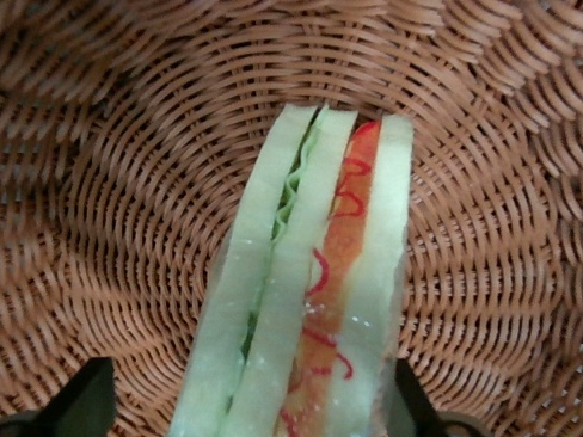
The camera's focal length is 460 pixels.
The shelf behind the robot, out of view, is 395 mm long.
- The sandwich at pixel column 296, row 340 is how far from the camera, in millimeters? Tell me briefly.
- Close to 123 mm.
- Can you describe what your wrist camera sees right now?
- I see a wrapped sandwich with pale bread, a green leafy layer and an orange filling with red squiggles. Behind it is the brown woven surface of a wicker basket. Dark gripper fingers show at the bottom edge of the view.
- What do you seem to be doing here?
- I seem to be picking up a sandwich from a wicker basket or placing it in one.
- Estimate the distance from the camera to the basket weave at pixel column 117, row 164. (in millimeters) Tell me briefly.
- It's about 192 mm away.
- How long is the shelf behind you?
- 395 mm
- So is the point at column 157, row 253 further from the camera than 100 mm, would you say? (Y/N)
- Y.
